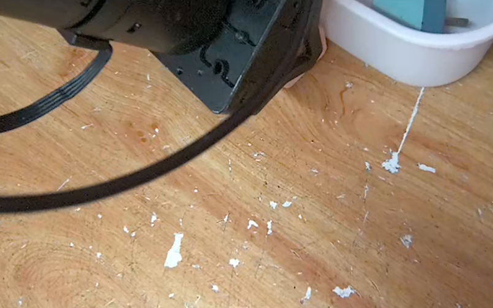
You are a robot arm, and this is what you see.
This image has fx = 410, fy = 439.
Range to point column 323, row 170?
25.3 cm.
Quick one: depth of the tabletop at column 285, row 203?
Depth: 25.1 cm.
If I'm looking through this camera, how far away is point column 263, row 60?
It's 17.9 cm away.
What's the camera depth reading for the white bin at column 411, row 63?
Roughly 22.5 cm.
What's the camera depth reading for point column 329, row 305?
The depth is 22.5 cm.
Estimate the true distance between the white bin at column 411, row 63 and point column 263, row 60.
About 9.9 cm.
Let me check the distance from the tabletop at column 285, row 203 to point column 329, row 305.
Just about 6.0 cm.
